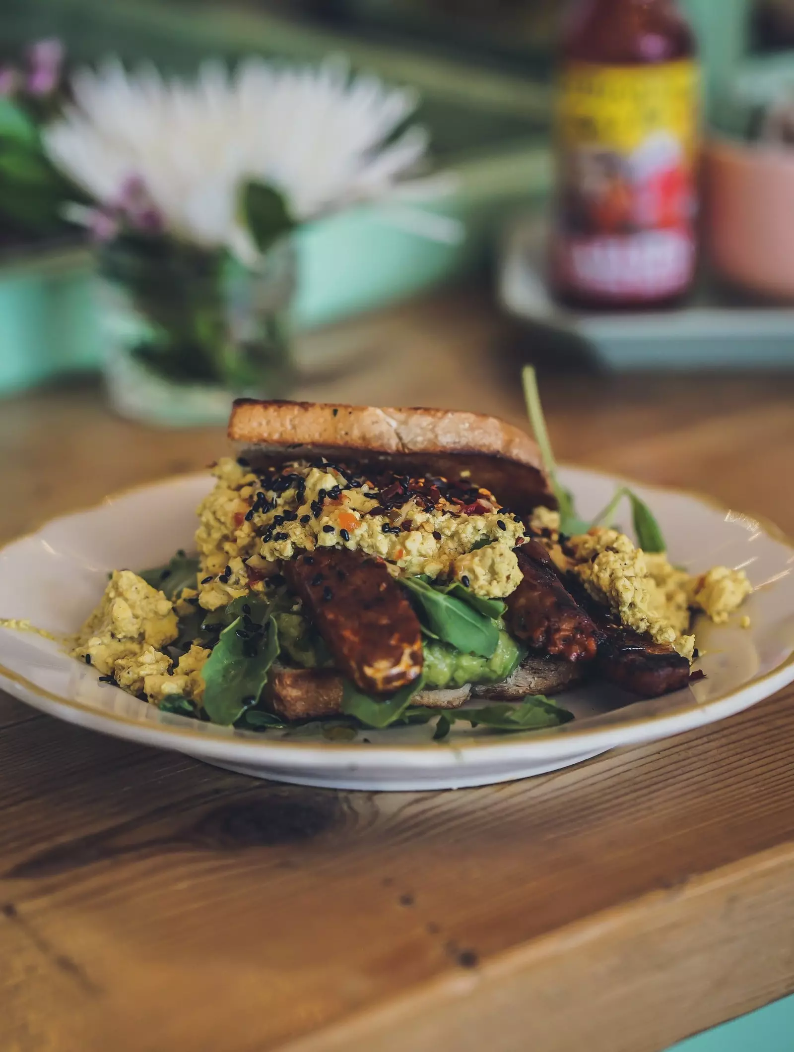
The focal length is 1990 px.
Could you estimate how far the sandwich at (394,583) is from the camera (millimetres)? Spell it out.
five hundred seventy-six millimetres
How far off is the glass vase at (193,329) from whoever took this picture (millimetres)? Spell it out.
nine hundred four millimetres
What's the length of the vector from the scrambled tofu at (344,524) to the sandwich at (394,583) (millimetres)? Spell it out.
twenty-four millimetres
What distance is the scrambled tofu at (344,524) from the camera at (millimetres)? Spell it out.
five hundred eighty-four millimetres
Please tell me whether the surface at (166,210) or the toasted bread slice at (396,443) is farther from the camera.
the surface at (166,210)
